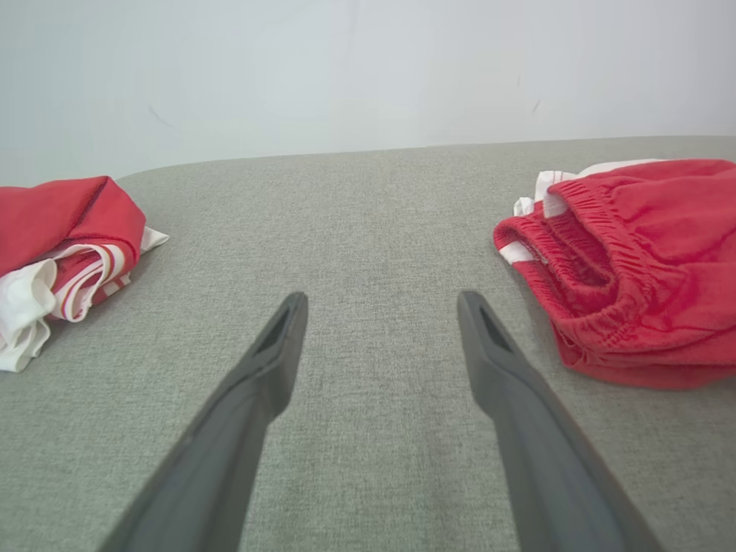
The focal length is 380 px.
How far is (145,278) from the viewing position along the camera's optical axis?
258mm

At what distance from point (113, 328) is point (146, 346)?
0.103ft

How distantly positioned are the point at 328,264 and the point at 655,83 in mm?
619

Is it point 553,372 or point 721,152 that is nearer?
point 553,372

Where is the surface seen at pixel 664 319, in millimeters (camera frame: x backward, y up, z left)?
(-152, -18, -126)

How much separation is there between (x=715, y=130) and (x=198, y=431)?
0.834 metres

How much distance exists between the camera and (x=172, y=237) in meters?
0.298

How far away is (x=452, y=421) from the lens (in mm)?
166

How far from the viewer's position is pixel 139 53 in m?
0.539

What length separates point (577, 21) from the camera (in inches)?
20.11

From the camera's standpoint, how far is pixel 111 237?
25.4 centimetres

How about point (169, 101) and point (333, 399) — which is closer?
point (333, 399)

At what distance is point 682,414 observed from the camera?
0.519 feet

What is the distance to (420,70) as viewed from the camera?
0.551 metres

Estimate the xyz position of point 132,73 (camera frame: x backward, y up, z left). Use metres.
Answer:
(-0.553, 0.297, 0.344)

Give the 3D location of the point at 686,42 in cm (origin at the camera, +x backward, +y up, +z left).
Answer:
(-51.7, 33.9, -46.0)

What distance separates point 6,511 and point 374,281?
208mm

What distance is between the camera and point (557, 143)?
407 millimetres

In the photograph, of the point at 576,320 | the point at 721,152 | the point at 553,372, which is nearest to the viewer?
the point at 576,320

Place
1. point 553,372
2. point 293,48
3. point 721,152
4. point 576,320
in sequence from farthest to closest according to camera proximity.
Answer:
point 293,48 > point 721,152 > point 553,372 > point 576,320

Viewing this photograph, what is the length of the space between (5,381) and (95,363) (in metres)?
0.054

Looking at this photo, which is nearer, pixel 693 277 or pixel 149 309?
pixel 693 277

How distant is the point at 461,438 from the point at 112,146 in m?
0.700
